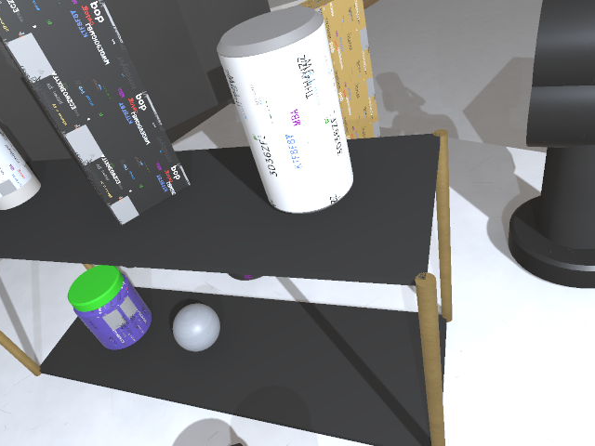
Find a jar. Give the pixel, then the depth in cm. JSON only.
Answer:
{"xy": [110, 307], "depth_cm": 51.7}

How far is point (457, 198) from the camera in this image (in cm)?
64.5

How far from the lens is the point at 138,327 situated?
557 mm

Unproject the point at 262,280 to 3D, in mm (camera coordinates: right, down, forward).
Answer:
(-49, 80, 609)

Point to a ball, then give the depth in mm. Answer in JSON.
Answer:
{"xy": [196, 327], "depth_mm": 498}

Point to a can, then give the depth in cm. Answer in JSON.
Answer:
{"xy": [289, 107], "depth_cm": 25.7}

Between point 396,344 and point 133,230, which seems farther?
point 396,344

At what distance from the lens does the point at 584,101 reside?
0.38 metres

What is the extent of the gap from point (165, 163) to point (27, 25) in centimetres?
13.3

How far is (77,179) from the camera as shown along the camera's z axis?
1.465 ft

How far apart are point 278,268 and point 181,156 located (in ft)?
0.68

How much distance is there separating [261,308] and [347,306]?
0.11 metres

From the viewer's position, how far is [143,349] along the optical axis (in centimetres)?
55.4

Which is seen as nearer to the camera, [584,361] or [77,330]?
[584,361]

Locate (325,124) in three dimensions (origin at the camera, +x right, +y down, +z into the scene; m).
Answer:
(0.017, -0.061, 0.274)

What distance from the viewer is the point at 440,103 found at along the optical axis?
249.7cm

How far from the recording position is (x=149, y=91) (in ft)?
2.18

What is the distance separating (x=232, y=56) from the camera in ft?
0.80

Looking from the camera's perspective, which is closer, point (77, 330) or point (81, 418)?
point (81, 418)

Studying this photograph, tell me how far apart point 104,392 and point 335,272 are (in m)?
0.41
